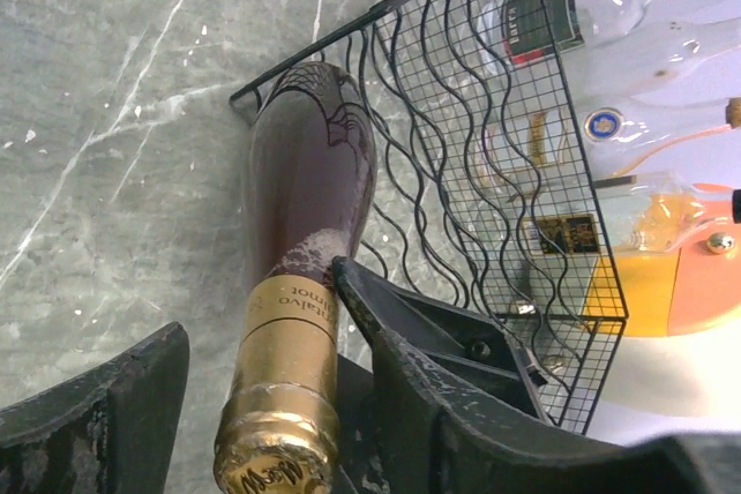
Is the sign of range_to(the bottle at (309, 180)) minus range_to(the gold foil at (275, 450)) negative or positive?
A: negative
B: positive
Answer: B
Suppose a depth sensor's output is colored so far things are bright and near things are dark. Which of the bottle at (309, 180) or the gold foil shows up brighter?
A: the gold foil
B: the bottle
Answer: B
